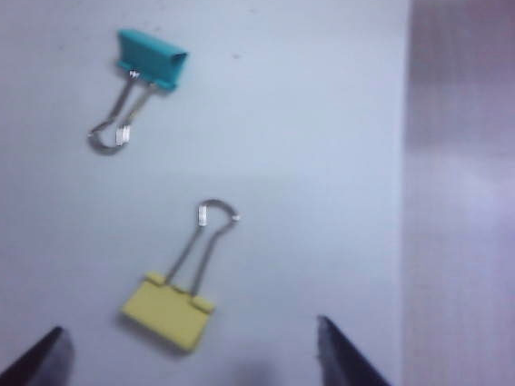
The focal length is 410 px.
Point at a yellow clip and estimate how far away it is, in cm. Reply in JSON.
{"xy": [171, 311], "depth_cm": 13.0}
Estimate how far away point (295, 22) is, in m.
0.157
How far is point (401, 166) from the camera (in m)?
0.137
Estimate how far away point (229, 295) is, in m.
0.132
